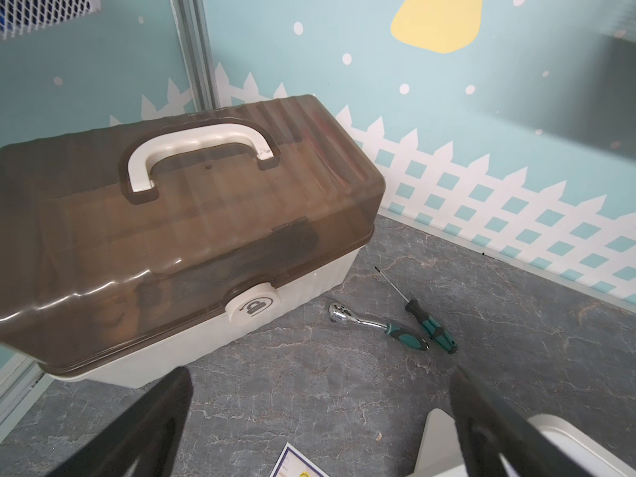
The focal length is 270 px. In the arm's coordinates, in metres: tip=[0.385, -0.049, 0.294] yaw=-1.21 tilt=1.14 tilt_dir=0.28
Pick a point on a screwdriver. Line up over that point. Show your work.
Screwdriver: pixel (440, 335)
Going straight down, the gripper lands at: (279, 434)
Offset right in the image ≈ 0.222 m
Offset up in the image ≈ 0.109 m
Image right, in the arm's axes = (cos(yaw), sin(yaw)) = (cos(-1.21), sin(-1.21)) = (0.353, -0.936)
Image up, in the arm's axes = (-sin(yaw), cos(yaw)) = (0.936, 0.353)
Move = offset right × image right + offset up × image up = 0.222 × (0.353, -0.936) + 0.109 × (0.936, 0.353) = (0.180, -0.169) m
Target = tip + move = (0.385, -0.049) + (0.180, -0.169) = (0.565, -0.218) m
Distance to move = √(0.180² + (-0.169)²) = 0.247 m
Lined up before moving (within 0.02 m)? 0.247 ≥ 0.02, so no
